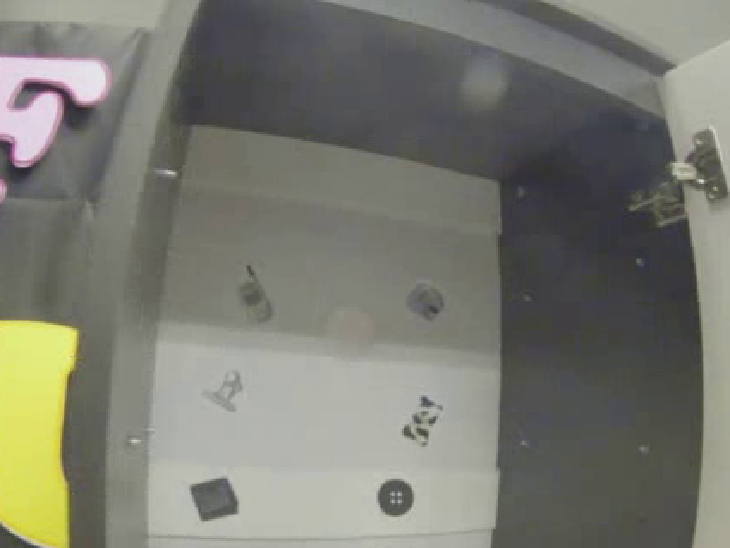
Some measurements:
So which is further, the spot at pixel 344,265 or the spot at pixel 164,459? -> the spot at pixel 344,265
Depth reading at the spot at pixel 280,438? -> 48.8 cm
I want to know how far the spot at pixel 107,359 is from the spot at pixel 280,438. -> 33.0 cm
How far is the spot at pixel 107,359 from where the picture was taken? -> 18.9 cm
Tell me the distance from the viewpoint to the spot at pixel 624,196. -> 44.9 cm
